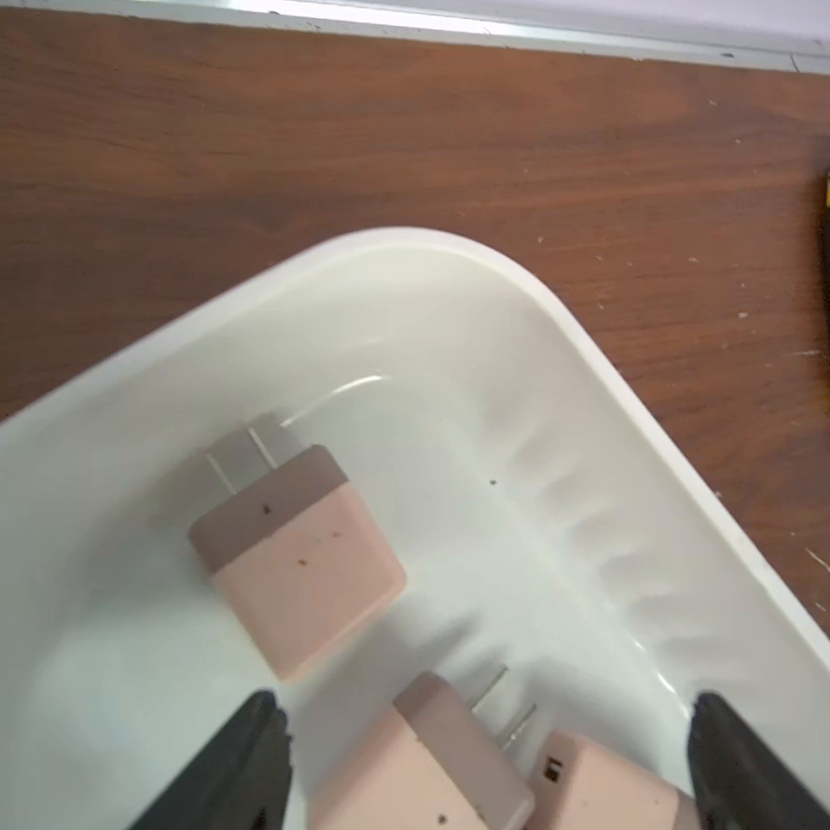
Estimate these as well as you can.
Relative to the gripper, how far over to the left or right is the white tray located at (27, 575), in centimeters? 10.2 centimeters left.
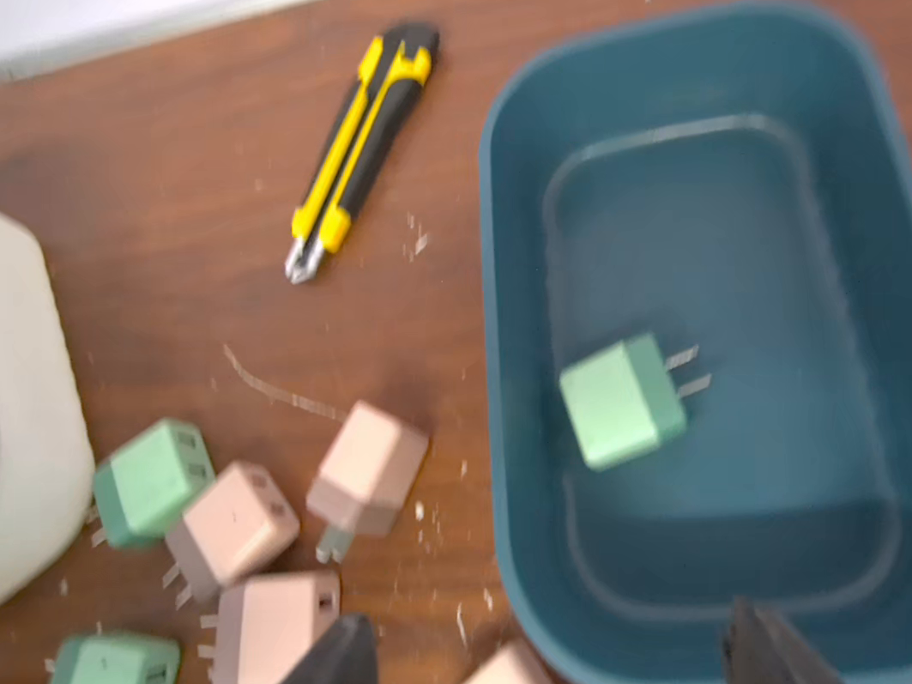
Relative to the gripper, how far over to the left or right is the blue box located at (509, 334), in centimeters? 1.1 centimeters left.
